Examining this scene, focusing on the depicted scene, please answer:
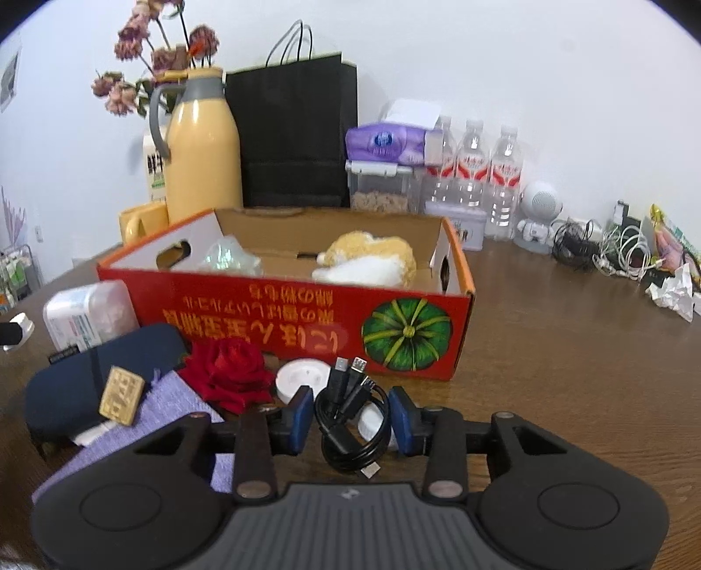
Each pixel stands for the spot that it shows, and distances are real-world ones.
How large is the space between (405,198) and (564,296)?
0.29 metres

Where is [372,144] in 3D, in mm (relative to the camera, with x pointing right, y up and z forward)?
(34, 273, 466)

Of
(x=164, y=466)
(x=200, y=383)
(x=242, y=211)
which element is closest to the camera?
(x=164, y=466)

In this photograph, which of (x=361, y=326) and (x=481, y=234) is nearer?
(x=361, y=326)

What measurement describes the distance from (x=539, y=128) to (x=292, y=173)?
489mm

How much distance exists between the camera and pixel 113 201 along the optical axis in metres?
0.82

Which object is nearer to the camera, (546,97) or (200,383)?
(200,383)

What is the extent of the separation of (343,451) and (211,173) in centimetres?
48.8

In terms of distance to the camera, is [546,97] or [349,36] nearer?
[546,97]

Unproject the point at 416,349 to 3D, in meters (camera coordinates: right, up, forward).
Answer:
(0.044, -0.022, 0.217)

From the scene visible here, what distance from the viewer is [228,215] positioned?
43.4 centimetres

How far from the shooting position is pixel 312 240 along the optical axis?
1.417ft

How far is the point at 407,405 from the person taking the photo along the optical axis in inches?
4.34

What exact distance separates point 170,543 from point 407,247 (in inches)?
12.43

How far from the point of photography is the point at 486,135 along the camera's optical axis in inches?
20.35

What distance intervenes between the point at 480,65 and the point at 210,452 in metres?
0.70

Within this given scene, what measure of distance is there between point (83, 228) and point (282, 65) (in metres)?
1.02

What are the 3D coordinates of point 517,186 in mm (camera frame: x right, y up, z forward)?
(303, 237, 506)

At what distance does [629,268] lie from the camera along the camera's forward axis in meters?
0.46

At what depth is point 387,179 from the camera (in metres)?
0.49

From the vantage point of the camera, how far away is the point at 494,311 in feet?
1.07

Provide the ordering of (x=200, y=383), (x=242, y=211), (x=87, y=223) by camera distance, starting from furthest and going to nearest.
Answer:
(x=87, y=223) > (x=242, y=211) > (x=200, y=383)

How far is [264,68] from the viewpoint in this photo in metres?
0.46
